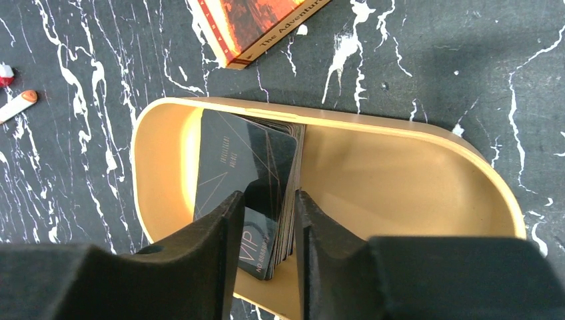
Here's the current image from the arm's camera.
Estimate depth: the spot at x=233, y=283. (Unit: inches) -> 4.5 in
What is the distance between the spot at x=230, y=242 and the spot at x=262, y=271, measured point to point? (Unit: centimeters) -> 6.4 cm
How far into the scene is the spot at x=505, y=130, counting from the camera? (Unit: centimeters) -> 11.9 cm
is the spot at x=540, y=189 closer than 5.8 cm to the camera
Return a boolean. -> false
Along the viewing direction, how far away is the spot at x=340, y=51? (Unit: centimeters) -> 14.4 cm
